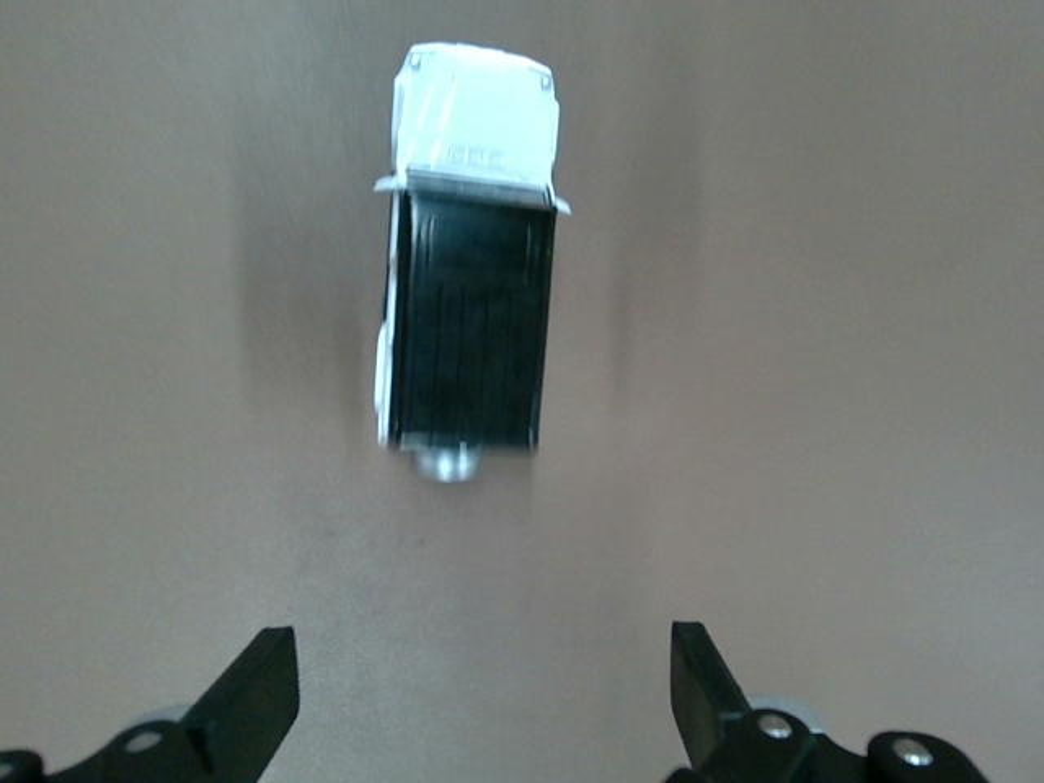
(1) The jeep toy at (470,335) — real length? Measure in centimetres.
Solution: The longest side of the jeep toy at (470,335) is approximately 13.3 centimetres.
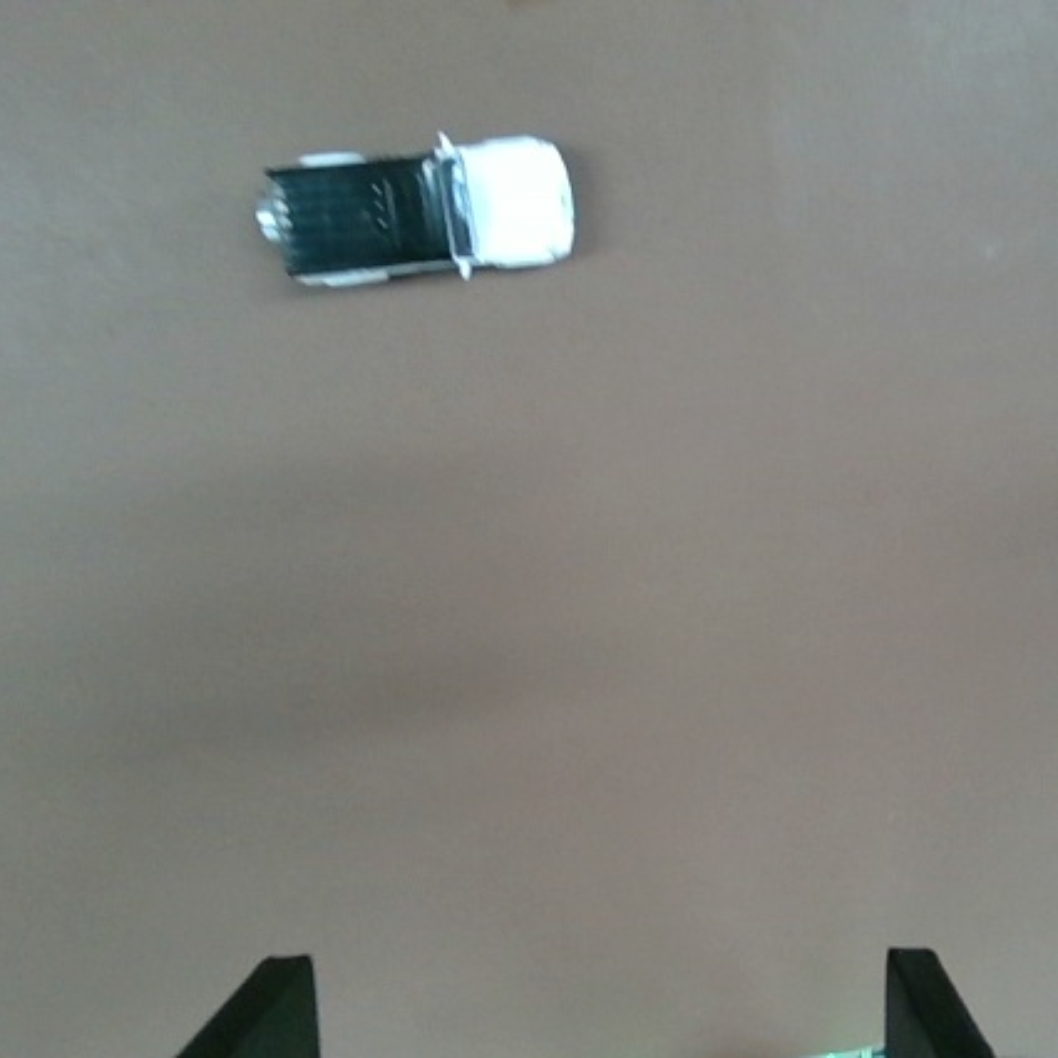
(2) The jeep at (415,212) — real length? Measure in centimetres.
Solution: The longest side of the jeep at (415,212) is approximately 13.5 centimetres.
